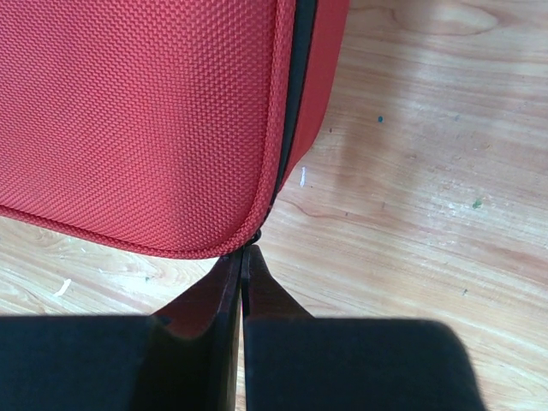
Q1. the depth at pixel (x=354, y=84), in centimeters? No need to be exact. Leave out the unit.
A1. 19

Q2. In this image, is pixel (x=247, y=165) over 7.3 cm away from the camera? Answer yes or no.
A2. Yes

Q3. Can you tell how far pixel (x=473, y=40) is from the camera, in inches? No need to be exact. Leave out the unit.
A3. 7

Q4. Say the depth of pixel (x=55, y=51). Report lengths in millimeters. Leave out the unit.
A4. 109

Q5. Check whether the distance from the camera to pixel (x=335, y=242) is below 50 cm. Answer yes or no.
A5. Yes

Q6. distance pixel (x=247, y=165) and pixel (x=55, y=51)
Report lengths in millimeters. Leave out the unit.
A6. 69

